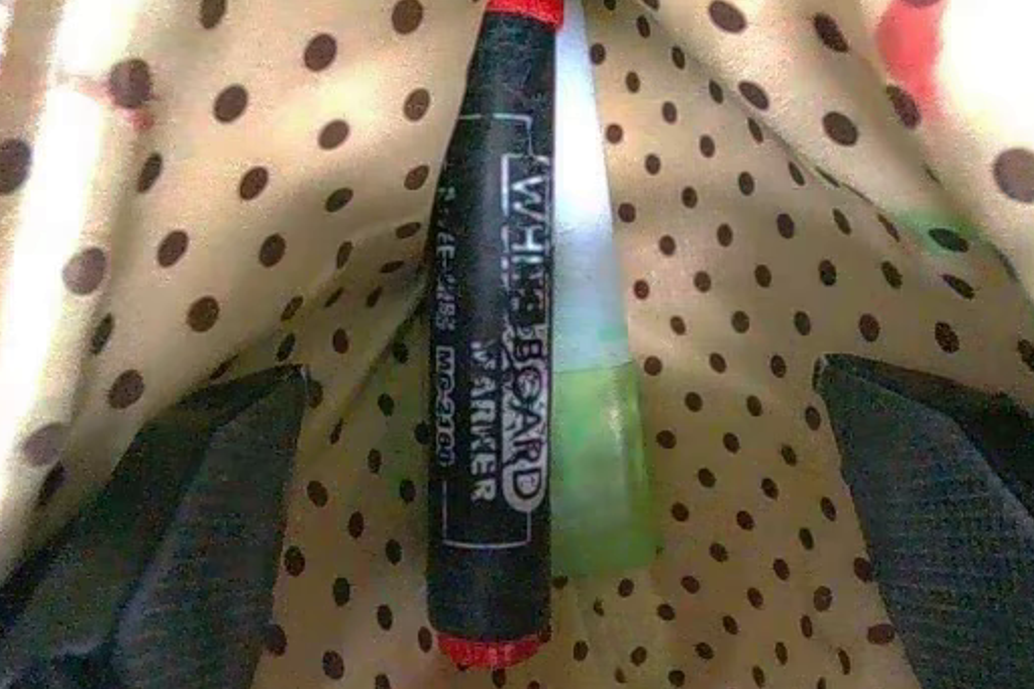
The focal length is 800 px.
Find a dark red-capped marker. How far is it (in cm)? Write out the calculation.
Pixel: (493, 213)
Endpoints: (431, 283), (550, 285)
Span in the image = sqrt((550 - 431)**2 + (285 - 283)**2) = 119 px
Actual span ~ 1.8 cm
Depth = focal length * actual span / span in the image = 800 * 1.8 / 119 = 12.1 cm
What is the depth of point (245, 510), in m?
0.075
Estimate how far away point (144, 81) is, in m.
0.064
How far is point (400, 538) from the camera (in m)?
0.130
